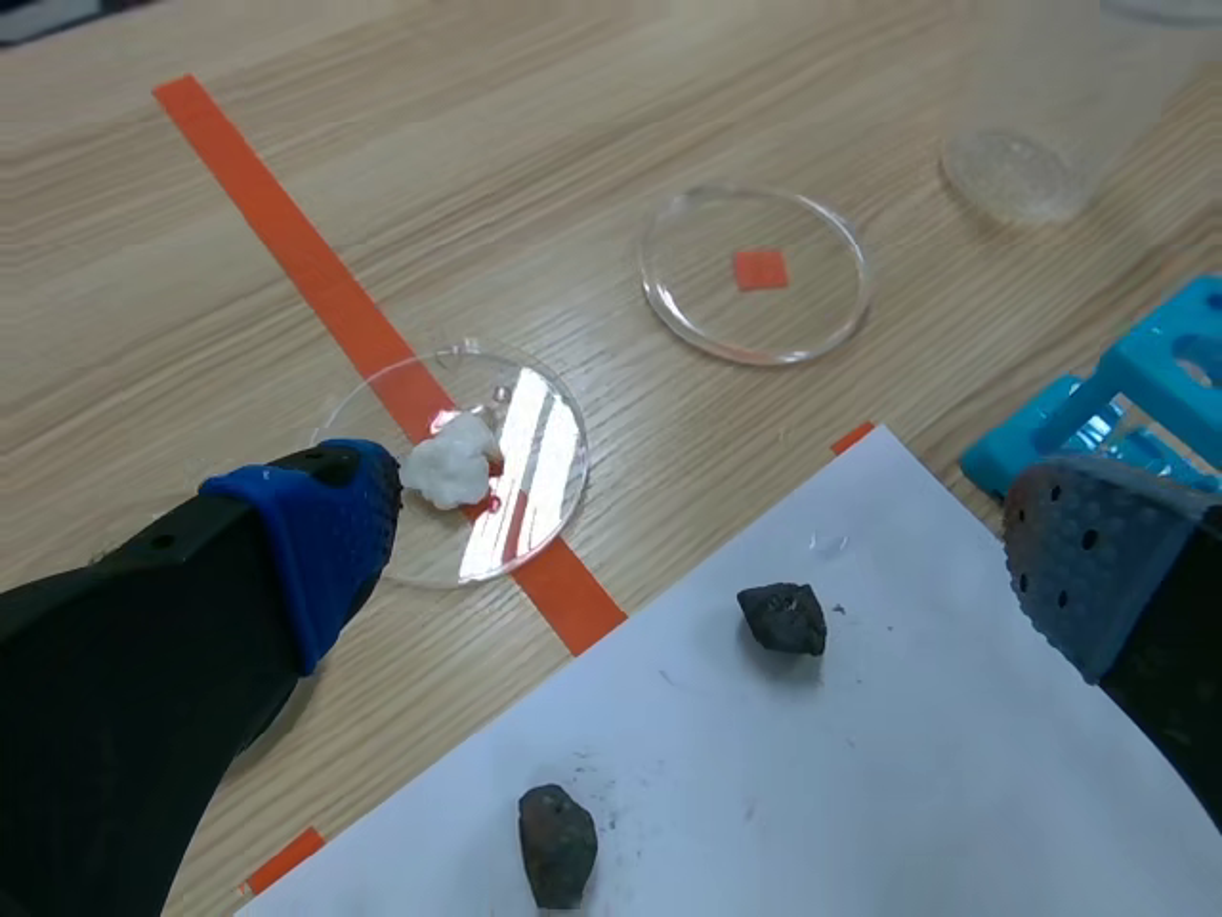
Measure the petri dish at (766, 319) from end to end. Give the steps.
Physical size ≈ 9.2 cm
Endpoints: (641, 260), (869, 293)
Apparent size = √((869 - 641)² + (293 - 260)²) = 230 px
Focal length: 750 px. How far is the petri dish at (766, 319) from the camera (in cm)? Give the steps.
Depth = focal length × physical size / apparent size = 750 × 9.2 / 230 = 30.0 cm
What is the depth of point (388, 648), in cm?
22.0
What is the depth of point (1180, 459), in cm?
25.1
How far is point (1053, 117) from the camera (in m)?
0.284
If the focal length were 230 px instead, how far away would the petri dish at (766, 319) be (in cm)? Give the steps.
Depth = focal length × physical size / apparent size = 230 × 9.2 / 230 = 9.2 cm
